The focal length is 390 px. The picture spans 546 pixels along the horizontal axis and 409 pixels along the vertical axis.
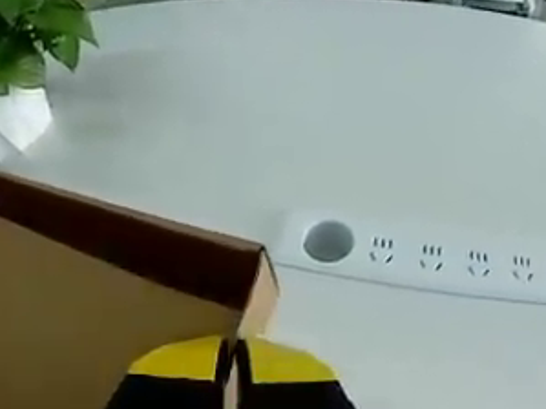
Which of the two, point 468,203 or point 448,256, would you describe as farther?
point 468,203

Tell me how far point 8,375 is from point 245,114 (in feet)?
1.23

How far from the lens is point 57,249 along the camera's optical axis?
19.6 cm

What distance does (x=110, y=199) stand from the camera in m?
0.38

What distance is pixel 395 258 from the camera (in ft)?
0.98

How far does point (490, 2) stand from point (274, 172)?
6.167 ft

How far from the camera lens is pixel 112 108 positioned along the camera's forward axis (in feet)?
1.65

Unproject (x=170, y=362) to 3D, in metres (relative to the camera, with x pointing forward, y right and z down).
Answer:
(0.093, -0.026, 0.042)

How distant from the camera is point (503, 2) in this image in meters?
1.51

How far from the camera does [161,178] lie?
1.291 ft

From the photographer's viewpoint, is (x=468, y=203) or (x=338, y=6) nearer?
(x=468, y=203)

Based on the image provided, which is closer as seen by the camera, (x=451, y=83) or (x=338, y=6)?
(x=451, y=83)

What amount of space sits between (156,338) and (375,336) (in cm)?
16.3

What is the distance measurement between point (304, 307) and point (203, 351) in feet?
0.63

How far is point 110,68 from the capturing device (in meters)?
0.60

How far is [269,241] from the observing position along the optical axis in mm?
327

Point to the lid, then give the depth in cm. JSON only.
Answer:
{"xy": [52, 309], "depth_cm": 17.3}

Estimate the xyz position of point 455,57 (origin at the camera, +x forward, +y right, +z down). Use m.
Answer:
(0.497, 0.276, -0.208)

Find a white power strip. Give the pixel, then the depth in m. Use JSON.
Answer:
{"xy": [435, 258], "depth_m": 0.294}
